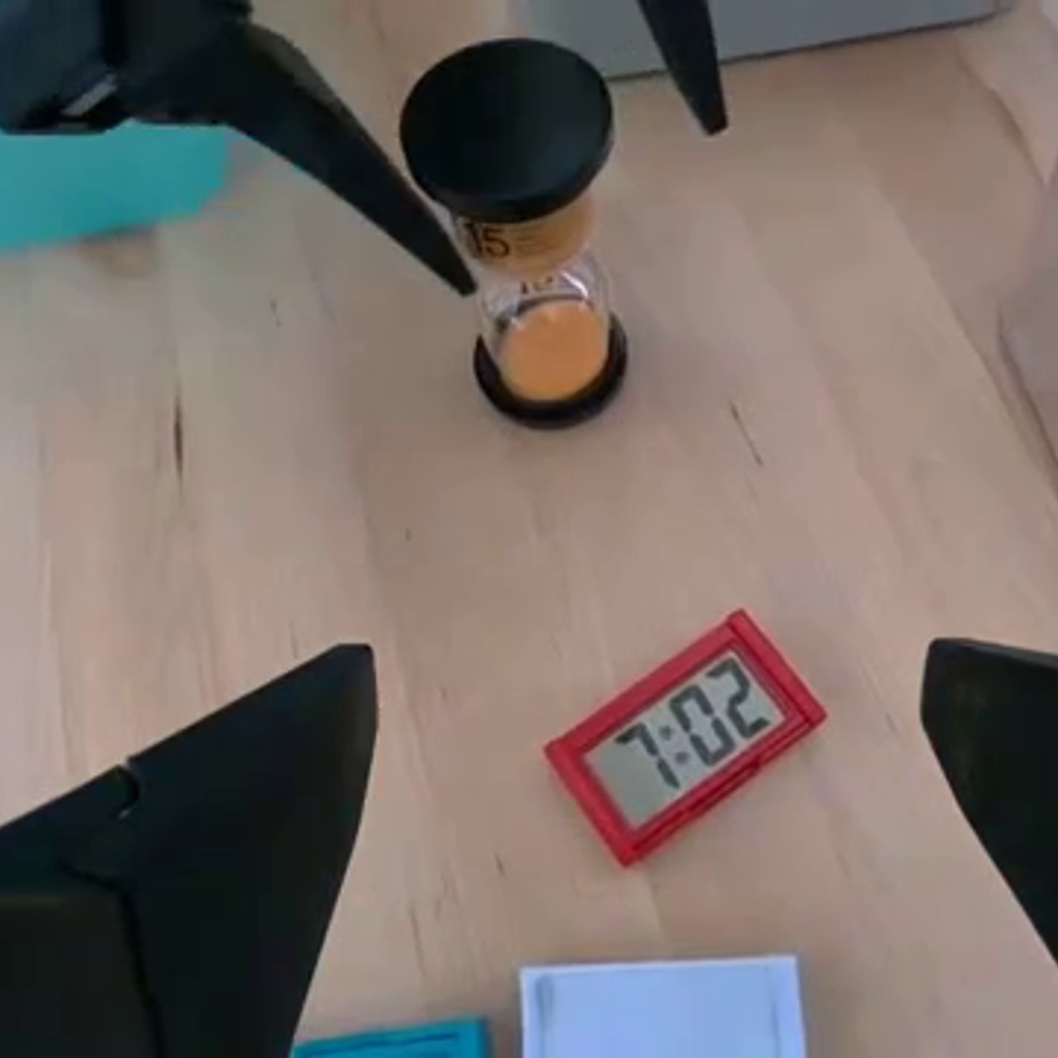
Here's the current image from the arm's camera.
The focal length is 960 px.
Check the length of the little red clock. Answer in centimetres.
6.2 cm
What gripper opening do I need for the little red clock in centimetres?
3.5 cm
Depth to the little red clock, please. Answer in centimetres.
23.7 cm
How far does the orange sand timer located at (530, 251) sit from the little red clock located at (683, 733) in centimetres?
12.1 cm
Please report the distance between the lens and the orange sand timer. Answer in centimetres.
21.5 cm
